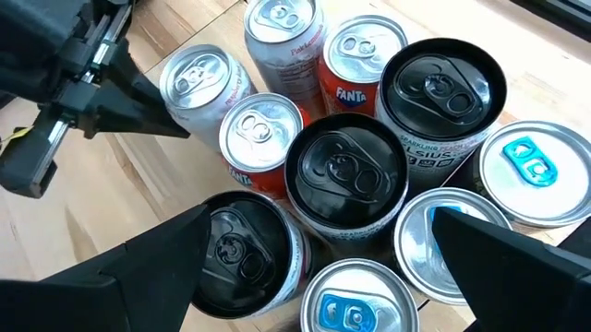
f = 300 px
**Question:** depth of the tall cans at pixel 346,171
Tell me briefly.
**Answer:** 13.4cm from the camera.

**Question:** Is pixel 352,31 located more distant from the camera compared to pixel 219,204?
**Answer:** yes

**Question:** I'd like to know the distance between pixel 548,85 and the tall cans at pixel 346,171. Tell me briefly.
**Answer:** roughly 33.1cm

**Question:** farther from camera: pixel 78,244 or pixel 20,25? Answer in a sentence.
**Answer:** That would be pixel 78,244.

